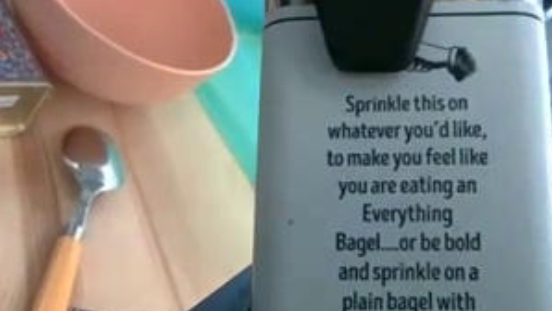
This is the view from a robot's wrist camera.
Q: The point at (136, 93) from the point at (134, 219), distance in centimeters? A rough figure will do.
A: The distance of the point at (136, 93) from the point at (134, 219) is about 8 cm.
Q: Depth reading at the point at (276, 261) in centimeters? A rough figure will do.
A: The camera is separated from the point at (276, 261) by 8 cm.
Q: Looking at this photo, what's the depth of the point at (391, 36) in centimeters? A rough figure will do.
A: The z-distance from the camera to the point at (391, 36) is 8 cm.
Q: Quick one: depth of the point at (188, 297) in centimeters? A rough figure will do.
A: The point at (188, 297) is at a depth of 38 cm.
